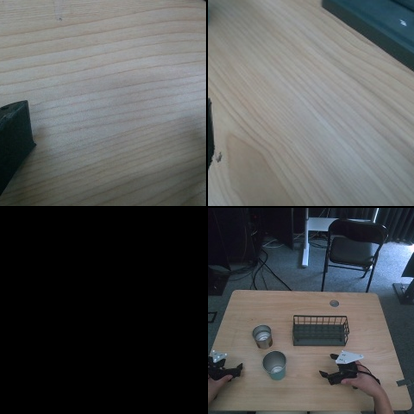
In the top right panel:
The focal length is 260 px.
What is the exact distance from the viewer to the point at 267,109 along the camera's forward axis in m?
0.165

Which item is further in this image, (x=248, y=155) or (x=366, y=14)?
(x=366, y=14)

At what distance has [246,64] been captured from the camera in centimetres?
19.2

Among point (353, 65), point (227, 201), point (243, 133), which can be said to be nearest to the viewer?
point (227, 201)

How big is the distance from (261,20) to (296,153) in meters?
0.137

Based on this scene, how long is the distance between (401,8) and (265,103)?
12.7cm

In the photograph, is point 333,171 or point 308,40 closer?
point 333,171

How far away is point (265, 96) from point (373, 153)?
0.078 meters

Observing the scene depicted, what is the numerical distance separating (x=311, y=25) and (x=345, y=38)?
3.3 cm

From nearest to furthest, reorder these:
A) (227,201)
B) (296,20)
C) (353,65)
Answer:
(227,201)
(353,65)
(296,20)

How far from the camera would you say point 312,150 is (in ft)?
0.486

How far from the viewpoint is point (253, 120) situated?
0.525 feet

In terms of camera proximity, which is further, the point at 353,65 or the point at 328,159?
the point at 353,65

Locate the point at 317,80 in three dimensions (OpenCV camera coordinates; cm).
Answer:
(0.5, -1.6, 18.2)

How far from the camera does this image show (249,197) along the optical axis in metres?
0.130

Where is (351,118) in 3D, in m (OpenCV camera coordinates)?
(0.025, 0.010, 0.163)

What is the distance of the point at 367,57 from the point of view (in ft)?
0.650

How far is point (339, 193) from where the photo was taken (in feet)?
0.437

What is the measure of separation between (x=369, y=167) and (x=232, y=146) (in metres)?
0.079

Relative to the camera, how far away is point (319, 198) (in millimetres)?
131

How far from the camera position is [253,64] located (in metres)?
0.192

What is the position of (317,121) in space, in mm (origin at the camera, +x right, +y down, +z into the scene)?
(4, 12, 161)

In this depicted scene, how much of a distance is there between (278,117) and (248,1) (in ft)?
0.475
